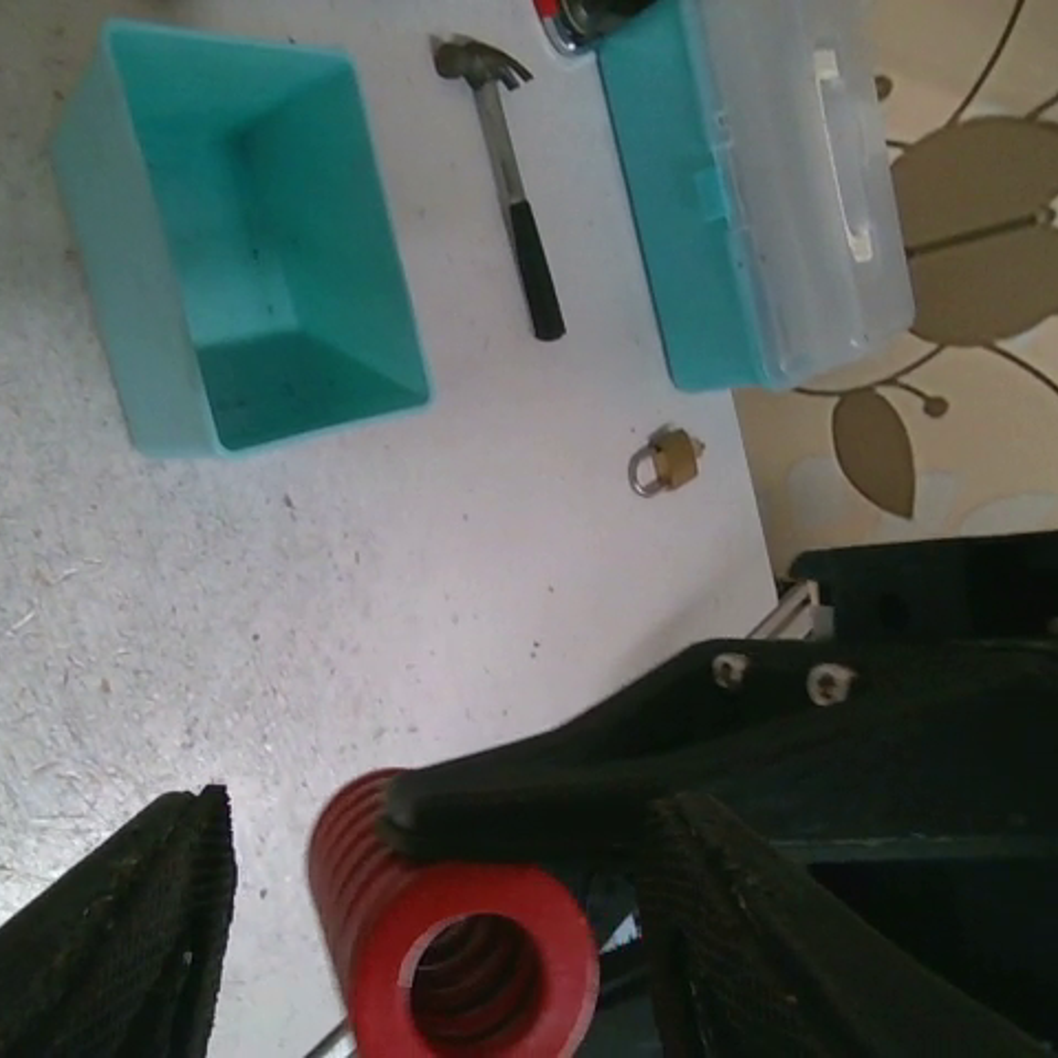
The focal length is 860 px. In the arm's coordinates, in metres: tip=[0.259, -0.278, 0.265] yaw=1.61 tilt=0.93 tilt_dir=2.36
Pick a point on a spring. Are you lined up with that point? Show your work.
Spring: at (450, 951)
Spot straight below the gripper: (412, 834)
Offset right in the image: about 0.010 m
Offset up in the image: about -0.016 m
Image right, in the arm's axes = (cos(yaw), sin(yaw)) = (cos(1.61), sin(1.61)) = (-0.039, 0.999)
Image up, in the arm's axes = (-sin(yaw), cos(yaw)) = (-0.999, -0.039)
Move = offset right * image right + offset up * image up = 0.010 * (-0.039, 0.999) + (-0.016) * (-0.999, -0.039) = (0.016, 0.011) m
New position = tip + move = (0.259, -0.278) + (0.016, 0.011) = (0.275, -0.267) m
Length of the move = sqrt(0.016^2 + 0.011^2) = 0.019 m
Lined up (within 0.02 m)? 0.019 < 0.02, so yes
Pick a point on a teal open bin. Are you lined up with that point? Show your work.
Teal open bin: at (254, 245)
Spot straight below the gripper: (412, 834)
Offset right in the image: about 0.121 m, ignoring height (the point only appears left of the landing spot because of the viewpoint)
Offset up in the image: about 0.201 m
Image right, in the arm's axes = (cos(yaw), sin(yaw)) = (cos(1.61), sin(1.61)) = (-0.039, 0.999)
Image up, in the arm's axes = (-sin(yaw), cos(yaw)) = (-0.999, -0.039)
Move = offset right * image right + offset up * image up = 0.121 * (-0.039, 0.999) + 0.201 * (-0.999, -0.039) = (-0.206, 0.113) m
New position = tip + move = (0.259, -0.278) + (-0.206, 0.113) = (0.053, -0.165) m
Length of the move = sqrt((-0.206)^2 + 0.113^2) = 0.235 m
Lined up (within 0.02 m)? 0.235 >= 0.02, so no
